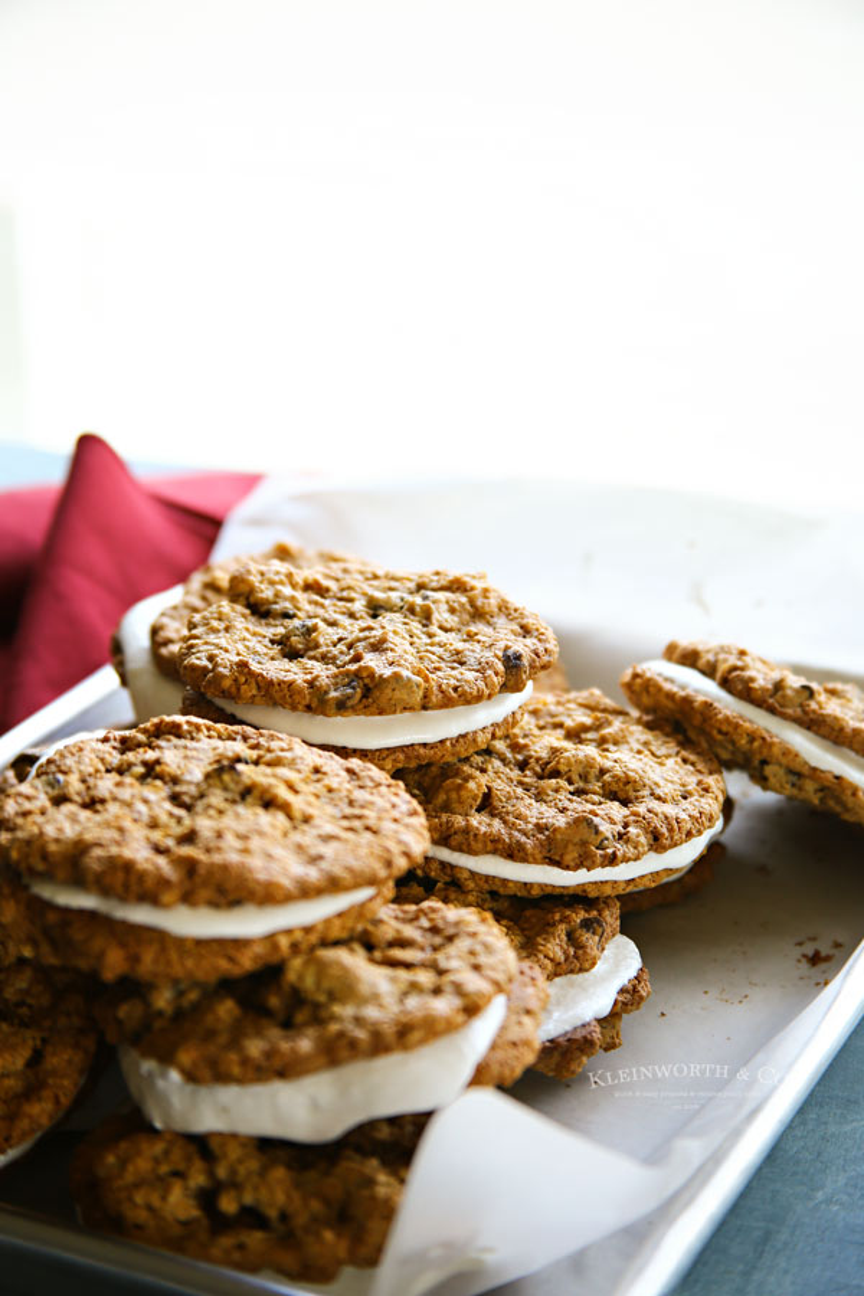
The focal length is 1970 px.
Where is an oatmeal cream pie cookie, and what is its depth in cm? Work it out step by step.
Pixel: (327, 1028)
Edge pixels: (128, 1076), (543, 990)
Apparent size = √((543 − 128)² + (1076 − 990)²) = 424 px
Actual size ≈ 8.5 cm
Depth = focal length × actual size / apparent size = 1970 × 8.5 / 424 = 39.5 cm
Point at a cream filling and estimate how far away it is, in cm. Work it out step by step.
Pixel: (318, 1090)
Edge pixels: (146, 1113), (486, 1053)
Apparent size = √((486 − 146)² + (1113 − 1053)²) = 345 px
Actual size ≈ 6.9 cm
Depth = focal length × actual size / apparent size = 1970 × 6.9 / 345 = 39.4 cm
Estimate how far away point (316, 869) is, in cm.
39.6
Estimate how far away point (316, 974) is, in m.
0.396
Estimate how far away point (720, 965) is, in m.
0.526
